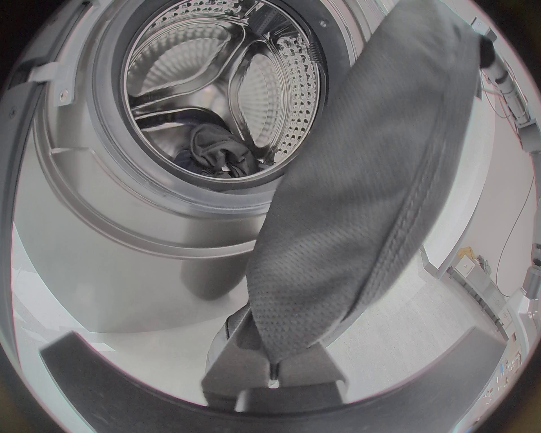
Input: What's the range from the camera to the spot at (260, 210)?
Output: approximately 196 mm
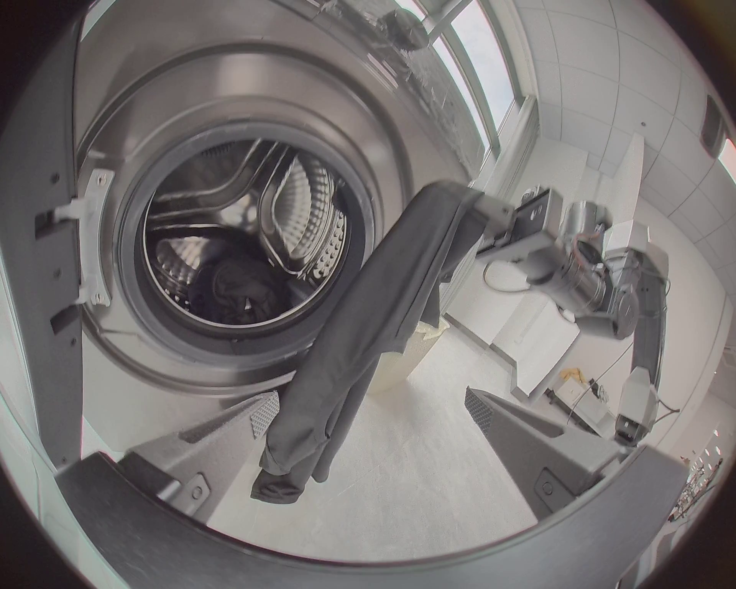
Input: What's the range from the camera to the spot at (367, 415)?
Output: approximately 646 mm
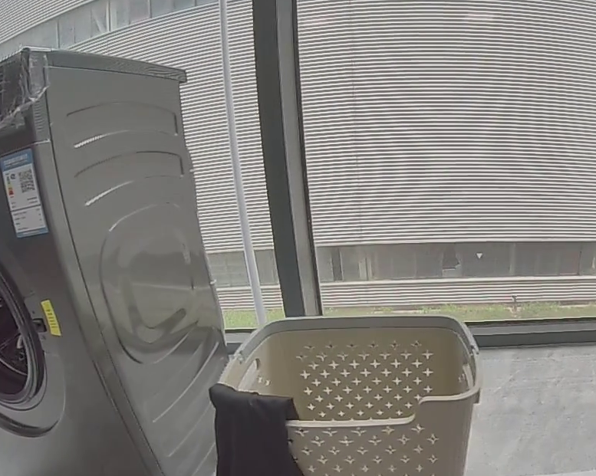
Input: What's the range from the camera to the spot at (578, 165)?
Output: approximately 1003 mm
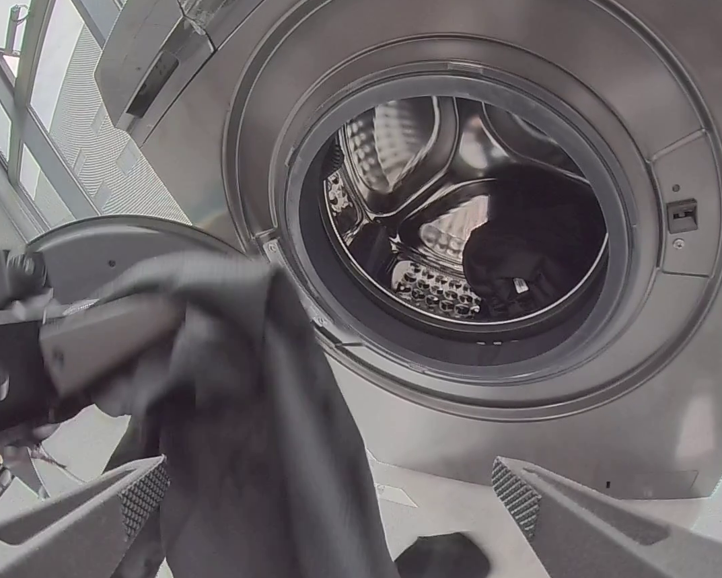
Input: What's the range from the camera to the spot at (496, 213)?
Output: approximately 494 mm
